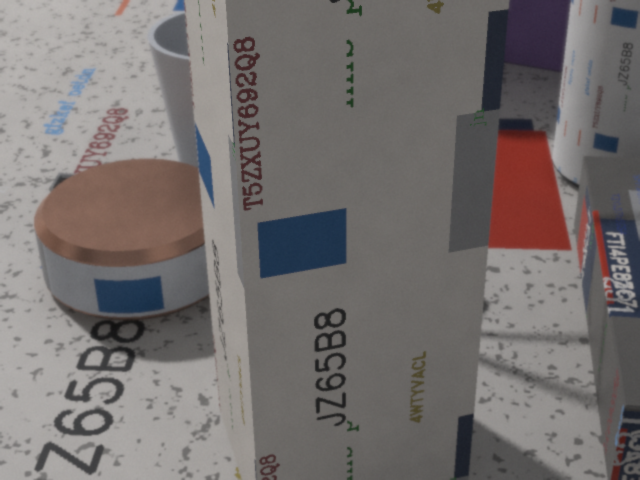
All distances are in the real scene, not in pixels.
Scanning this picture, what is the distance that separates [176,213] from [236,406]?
0.125 meters

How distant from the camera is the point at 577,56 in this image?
1.646ft

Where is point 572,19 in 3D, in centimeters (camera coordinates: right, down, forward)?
(11.8, -10.3, 50.2)

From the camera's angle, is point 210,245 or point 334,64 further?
point 210,245

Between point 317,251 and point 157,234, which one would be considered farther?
point 157,234

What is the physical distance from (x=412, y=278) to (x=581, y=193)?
199 mm

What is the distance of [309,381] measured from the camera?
1.047 feet

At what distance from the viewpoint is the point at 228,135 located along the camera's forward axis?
277 millimetres

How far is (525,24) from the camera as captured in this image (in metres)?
0.643

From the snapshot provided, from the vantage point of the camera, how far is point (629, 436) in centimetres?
35.1

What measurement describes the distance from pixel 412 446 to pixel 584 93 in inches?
9.01

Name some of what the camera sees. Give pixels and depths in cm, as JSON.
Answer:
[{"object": "can", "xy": [125, 240], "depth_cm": 43.6}]

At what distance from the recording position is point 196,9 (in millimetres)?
294

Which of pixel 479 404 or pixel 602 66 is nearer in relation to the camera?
pixel 479 404

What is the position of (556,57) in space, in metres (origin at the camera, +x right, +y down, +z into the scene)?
(0.142, -0.110, 0.645)

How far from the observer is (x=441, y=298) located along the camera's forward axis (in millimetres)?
317

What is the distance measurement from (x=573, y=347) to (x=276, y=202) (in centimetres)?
19.3

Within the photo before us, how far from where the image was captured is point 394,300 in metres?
0.312
